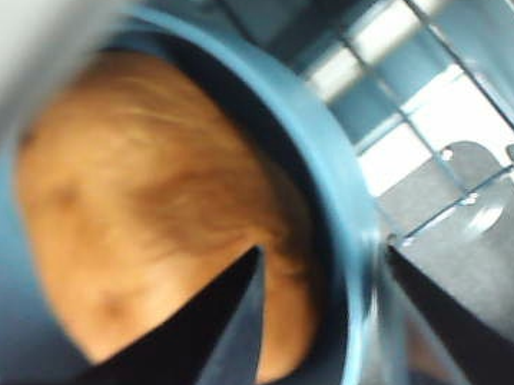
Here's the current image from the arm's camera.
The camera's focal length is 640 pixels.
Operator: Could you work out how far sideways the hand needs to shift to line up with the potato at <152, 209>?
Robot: 36 millimetres to the left
